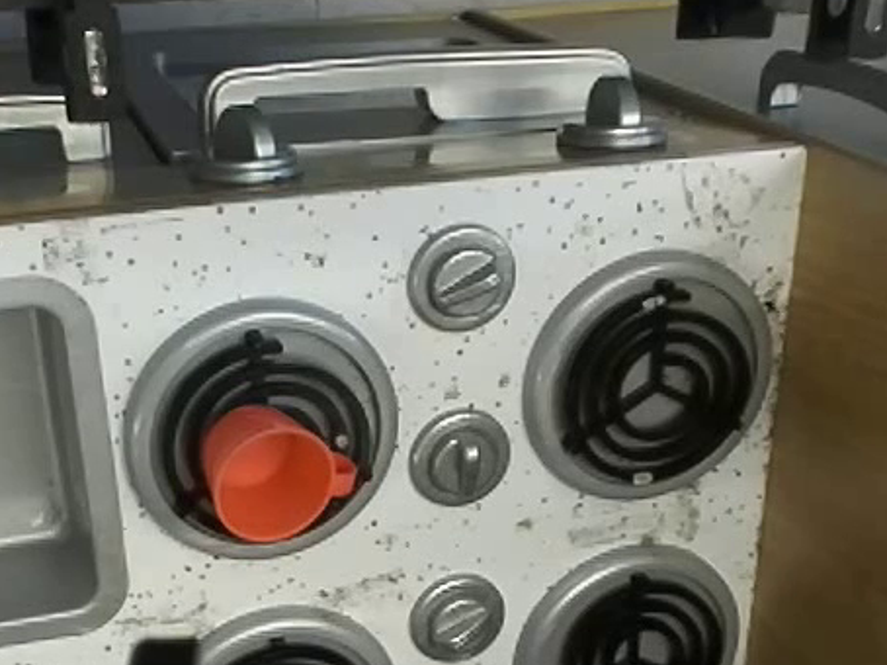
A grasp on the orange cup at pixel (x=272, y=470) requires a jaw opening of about 63 mm.
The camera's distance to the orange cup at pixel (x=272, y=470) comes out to 638 mm.
